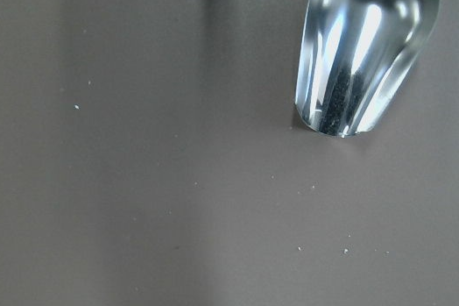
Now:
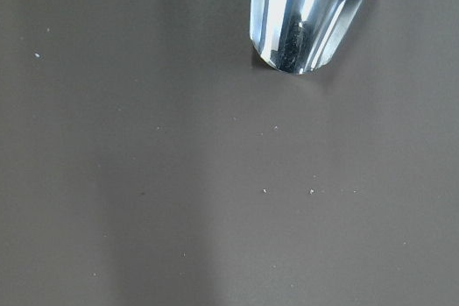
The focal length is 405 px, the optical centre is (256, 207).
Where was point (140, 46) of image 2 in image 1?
[182, 103]
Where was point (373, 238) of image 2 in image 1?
[404, 298]
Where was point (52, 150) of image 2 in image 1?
[87, 201]
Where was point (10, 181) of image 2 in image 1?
[41, 230]
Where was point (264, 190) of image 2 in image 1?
[298, 248]
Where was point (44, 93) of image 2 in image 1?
[81, 144]
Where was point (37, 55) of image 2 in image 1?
[76, 107]
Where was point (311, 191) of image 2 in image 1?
[345, 250]
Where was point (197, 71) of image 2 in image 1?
[237, 129]
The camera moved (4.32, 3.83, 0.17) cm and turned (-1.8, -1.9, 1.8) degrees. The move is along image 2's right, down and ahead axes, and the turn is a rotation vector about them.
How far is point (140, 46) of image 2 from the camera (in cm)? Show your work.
Match in image 1: (182, 103)
Lens distortion: small
Without the rotation = (182, 103) rotated by (1.8, 1.9, -1.8) degrees = (192, 92)
Disparity in x = 192 - 140 = 52 px
Pixels from centre = 192 - 256 = -64 px
Depth = (focal length * move right - pixels from centre * move ahead) / disparity = (405 * 4.32 - (-64) * 0.17) / 52 = (1749.6 - (-10.88)) / 52 = 1760.48 / 52 = 33.9 cm
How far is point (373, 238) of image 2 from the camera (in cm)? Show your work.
Match in image 1: (404, 298)
Lens distortion: small
Without the rotation = (404, 298) rotated by (1.8, 1.9, -1.8) degrees = (421, 281)
Disparity in x = 421 - 373 = 48 px
Pixels from centre = 421 - 256 = 165 px
Depth = (focal length * move right - pixels from centre * move ahead) / disparity = (405 * 4.32 - 165 * 0.17) / 48 = (1749.6 - 28.05) / 48 = 1721.55 / 48 = 35.9 cm
